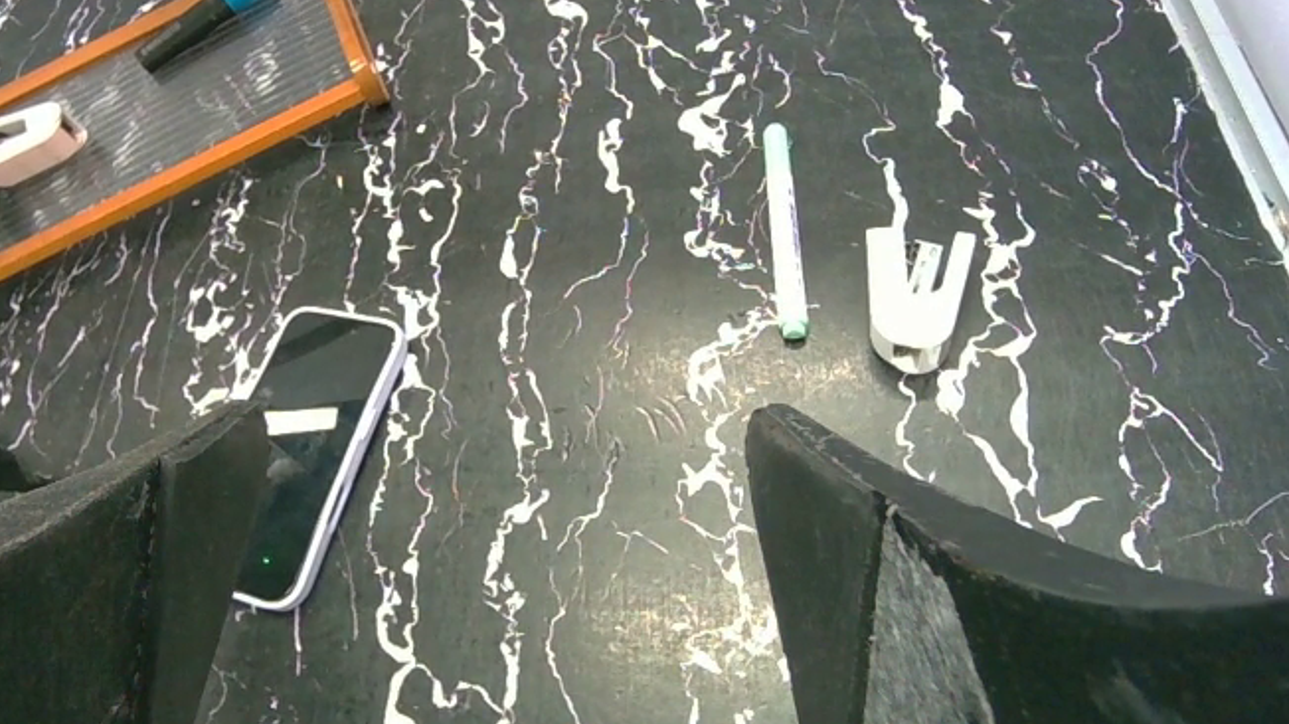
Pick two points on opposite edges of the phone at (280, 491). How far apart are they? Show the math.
Real size ≈ 14.9 cm
Opposite edges: (237, 598), (353, 314)
Apparent size = √((353 - 237)² + (598 - 314)²) = 307 px
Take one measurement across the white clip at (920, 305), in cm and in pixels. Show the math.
Real size ≈ 5.9 cm
Opposite edges: (920, 242), (920, 372)
Apparent size = 372 - 242 = 130 px
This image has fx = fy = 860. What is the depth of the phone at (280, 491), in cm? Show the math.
Distance from the camera = focal length · real size / apparent size = 860 · 14.9 / 307 = 41.7 cm
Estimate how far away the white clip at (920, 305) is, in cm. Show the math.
Distance from the camera = focal length · real size / apparent size = 860 · 5.9 / 130 = 39.0 cm
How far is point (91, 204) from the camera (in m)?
0.573
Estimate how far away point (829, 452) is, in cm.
11.4
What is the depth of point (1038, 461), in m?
0.345
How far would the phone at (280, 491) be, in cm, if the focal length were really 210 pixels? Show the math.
Distance from the camera = focal length · real size / apparent size = 210 · 14.9 / 307 = 10.2 cm
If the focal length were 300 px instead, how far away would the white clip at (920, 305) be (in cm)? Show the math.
Distance from the camera = focal length · real size / apparent size = 300 · 5.9 / 130 = 13.6 cm
